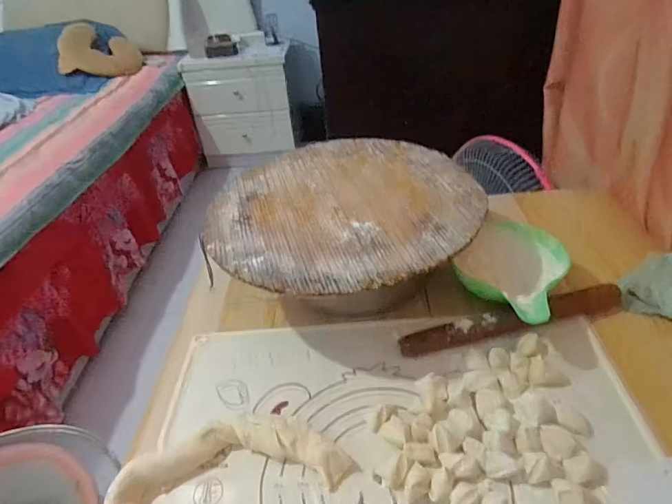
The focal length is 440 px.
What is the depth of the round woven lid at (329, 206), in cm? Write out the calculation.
Opposite edges: (205, 217), (485, 215)
Actual size ≈ 37.6 cm
Size in pixels = √((485 − 205)² + (217 − 215)²) = 280 px
Distance from the camera = focal length × actual size / size in pixels = 440 × 37.6 / 280 = 59.1 cm
